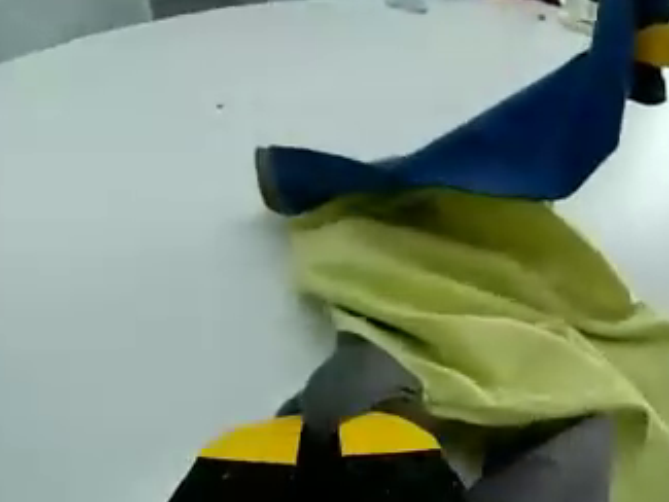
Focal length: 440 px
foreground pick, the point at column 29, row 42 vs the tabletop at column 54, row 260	the tabletop at column 54, row 260
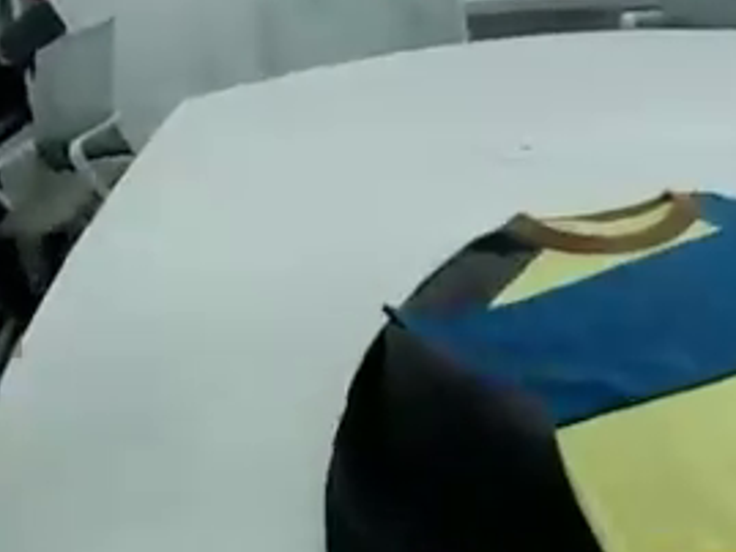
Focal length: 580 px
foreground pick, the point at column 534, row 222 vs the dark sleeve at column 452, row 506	the dark sleeve at column 452, row 506
